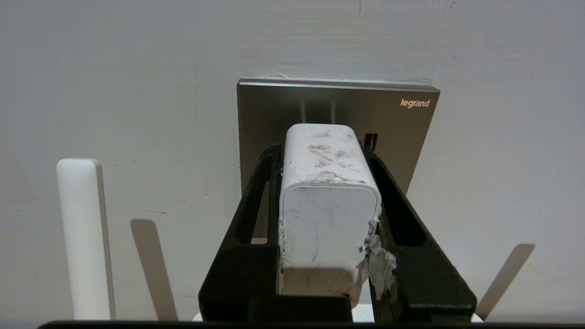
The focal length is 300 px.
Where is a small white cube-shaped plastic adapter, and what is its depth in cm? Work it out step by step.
Position in the image: (330, 193)
Opposite edges: (279, 209), (377, 218)
Size in the image = sqrt((377 - 279)^2 + (218 - 209)^2) = 98 px
True size ≈ 3.1 cm
Distance = focal length * true size / size in the image = 300 * 3.1 / 98 = 9.5 cm
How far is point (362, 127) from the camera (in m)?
0.140
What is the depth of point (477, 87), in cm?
14.1
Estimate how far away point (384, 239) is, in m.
0.087
